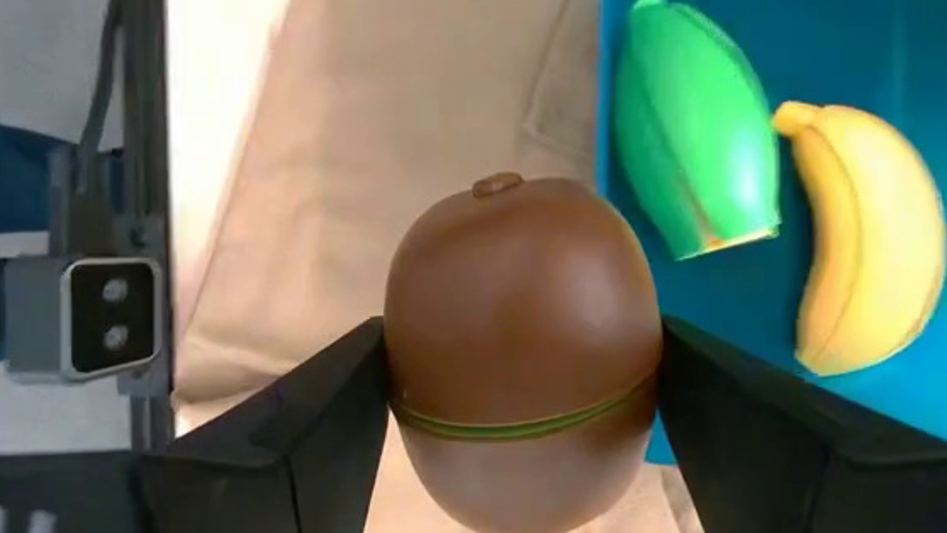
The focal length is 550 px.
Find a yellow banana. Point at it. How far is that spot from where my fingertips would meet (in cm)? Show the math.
Where the fingertips would meet: pixel (530, 341), depth ~ 10.9 cm
Yellow banana: pixel (874, 286), depth ~ 17.6 cm
Ahead = object depth - fingertip depth = 17.6 - 10.9 = 6.7 cm
Right of the fingertips ~ 11.8 cm
Down from the fingertips ~ -0.6 cm
Straight-line distance = sqrt(ahead**2 + right**2 + down**2) = sqrt(6.7**2 + 11.8**2 + (-0.6)**2) = 13.6 cm
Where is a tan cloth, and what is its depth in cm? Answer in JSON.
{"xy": [428, 90], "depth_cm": 22.6}
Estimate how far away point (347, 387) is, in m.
0.076
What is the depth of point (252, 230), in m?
0.236
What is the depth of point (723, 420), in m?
0.077
